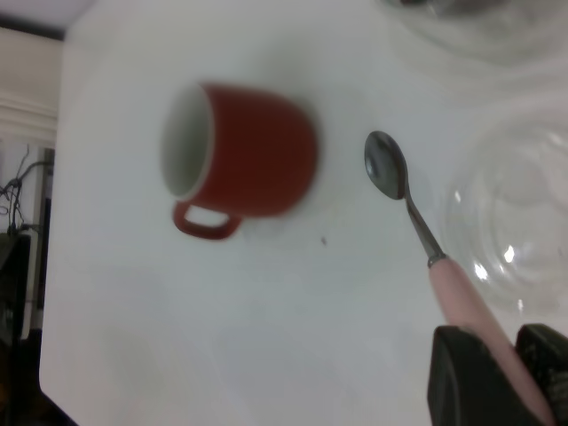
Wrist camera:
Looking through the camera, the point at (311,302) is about 15.0 in away.
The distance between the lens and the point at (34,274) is 49.5 in.
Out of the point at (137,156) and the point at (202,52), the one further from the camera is the point at (137,156).
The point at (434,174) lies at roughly 12.1 in from the camera.
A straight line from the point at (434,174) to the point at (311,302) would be 5.2 in long.
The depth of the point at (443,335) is 4.7 in.
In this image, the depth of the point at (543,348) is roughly 4.4 in.
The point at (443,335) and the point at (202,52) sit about 18.2 in from each other.
